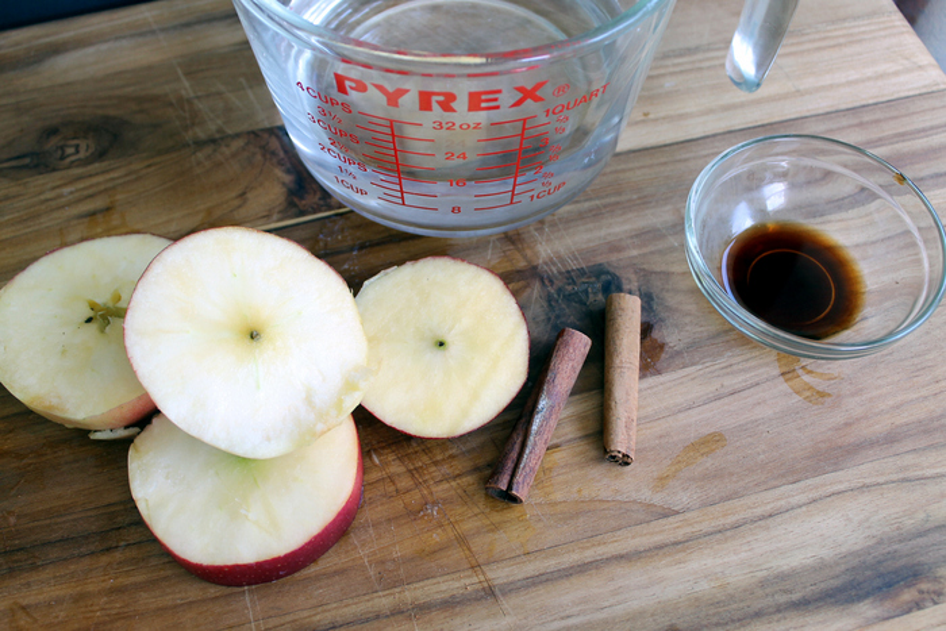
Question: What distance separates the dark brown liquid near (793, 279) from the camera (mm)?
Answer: Around 342 mm.

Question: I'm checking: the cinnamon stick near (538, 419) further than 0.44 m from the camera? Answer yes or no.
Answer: no

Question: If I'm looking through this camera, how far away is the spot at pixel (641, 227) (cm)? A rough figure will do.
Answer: 35 cm, roughly.

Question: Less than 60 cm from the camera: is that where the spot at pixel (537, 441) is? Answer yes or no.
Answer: yes

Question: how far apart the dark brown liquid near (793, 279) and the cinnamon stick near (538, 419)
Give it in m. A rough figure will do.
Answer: It's about 0.11 m.

